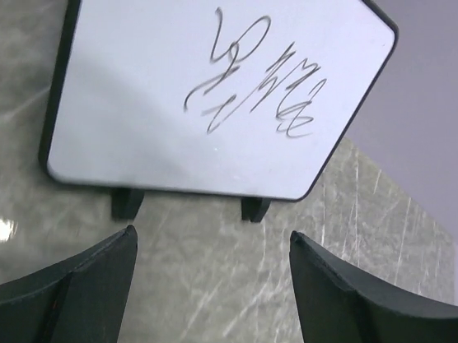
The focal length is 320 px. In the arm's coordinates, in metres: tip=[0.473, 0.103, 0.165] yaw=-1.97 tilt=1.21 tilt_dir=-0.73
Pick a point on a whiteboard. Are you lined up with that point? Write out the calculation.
Whiteboard: pixel (203, 96)
Going straight down, the gripper lands at: (97, 248)
Error right in the image ≈ 0.040 m
Error up in the image ≈ 0.113 m
Image right, in the arm's axes = (cos(yaw), sin(yaw)) = (cos(-1.97), sin(-1.97)) = (-0.389, -0.921)
Image up, in the arm's axes = (-sin(yaw), cos(yaw)) = (0.921, -0.389)
Move = error right × image right + error up × image up = 0.040 × (-0.389, -0.921) + 0.113 × (0.921, -0.389) = (0.089, -0.081) m
Goal = tip + move = (0.473, 0.103) + (0.089, -0.081) = (0.562, 0.022) m
Length of the move = √(0.089² + (-0.081)²) = 0.120 m
Lined up (within 0.02 m)? 0.120 ≥ 0.02, so no
